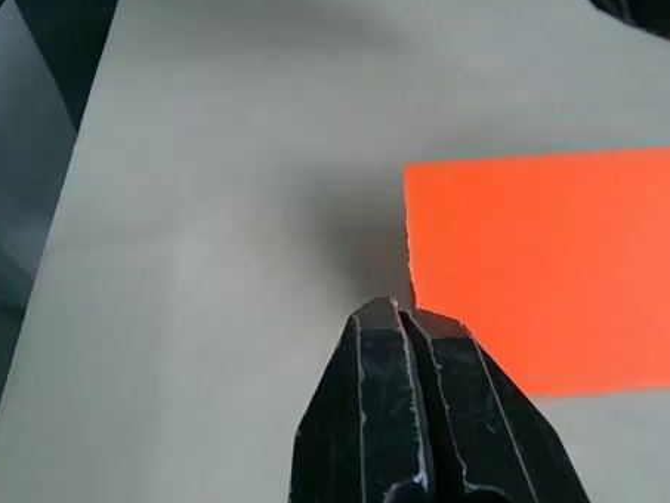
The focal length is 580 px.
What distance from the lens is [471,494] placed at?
5.6cm

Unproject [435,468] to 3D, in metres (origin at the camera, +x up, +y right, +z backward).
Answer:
(-0.023, 0.011, -0.061)

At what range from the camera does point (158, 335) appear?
0.195m

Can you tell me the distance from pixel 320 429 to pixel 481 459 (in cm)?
1.8

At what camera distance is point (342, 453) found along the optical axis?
0.060m

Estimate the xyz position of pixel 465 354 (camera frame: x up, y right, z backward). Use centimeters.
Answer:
(-1.3, 1.7, -7.4)

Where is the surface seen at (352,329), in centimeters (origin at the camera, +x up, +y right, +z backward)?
(-1.1, 0.3, -8.0)

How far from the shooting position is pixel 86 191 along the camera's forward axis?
0.231 metres

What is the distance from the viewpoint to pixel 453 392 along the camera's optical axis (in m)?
0.067

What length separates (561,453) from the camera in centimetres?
6.4

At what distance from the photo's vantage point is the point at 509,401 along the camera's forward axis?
2.66 inches

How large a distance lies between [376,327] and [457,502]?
0.090ft

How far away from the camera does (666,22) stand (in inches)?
6.12

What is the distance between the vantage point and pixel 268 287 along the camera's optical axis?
20.1 cm
